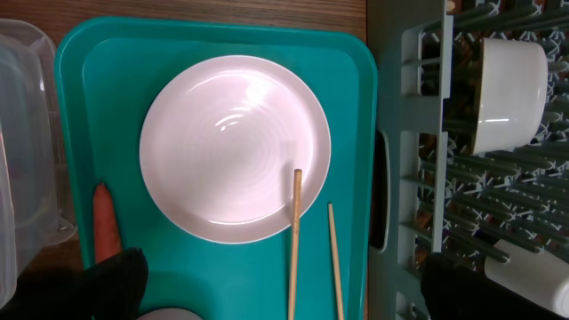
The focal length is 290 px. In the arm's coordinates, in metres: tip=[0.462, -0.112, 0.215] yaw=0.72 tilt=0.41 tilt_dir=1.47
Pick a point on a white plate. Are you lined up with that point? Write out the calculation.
White plate: at (236, 130)
Where the gripper would land: (220, 158)
Offset right in the picture ≈ 0.017 m
Offset up in the picture ≈ 0.028 m
Picture right, in the arm's axes = (cos(yaw), sin(yaw)) = (cos(0.72), sin(0.72)) = (0.752, 0.659)
Picture up, in the arm's axes = (-sin(yaw), cos(yaw)) = (-0.659, 0.752)
Move = offset right * picture right + offset up * picture up = 0.017 * (0.752, 0.659) + 0.028 * (-0.659, 0.752) = (-0.006, 0.032) m
New position = tip + move = (0.462, -0.112) + (-0.006, 0.032) = (0.456, -0.080) m
Length of the move = sqrt((-0.006)^2 + 0.032^2) = 0.033 m
Lined up (within 0.02 m)? 0.033 >= 0.02, so no
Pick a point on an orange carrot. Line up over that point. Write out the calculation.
Orange carrot: at (105, 229)
Where the gripper would land: (220, 158)
Offset right in the picture ≈ -0.107 m
Offset up in the picture ≈ -0.061 m
Picture right, in the arm's axes = (cos(yaw), sin(yaw)) = (cos(0.72), sin(0.72)) = (0.752, 0.659)
Picture up, in the arm's axes = (-sin(yaw), cos(yaw)) = (-0.659, 0.752)
Move = offset right * picture right + offset up * picture up = -0.107 * (0.752, 0.659) + (-0.061) * (-0.659, 0.752) = (-0.040, -0.116) m
New position = tip + move = (0.462, -0.112) + (-0.040, -0.116) = (0.422, -0.228) m
Length of the move = sqrt((-0.040)^2 + (-0.116)^2) = 0.123 m
Lined up to begin with (within 0.02 m)? 0.123 >= 0.02, so no
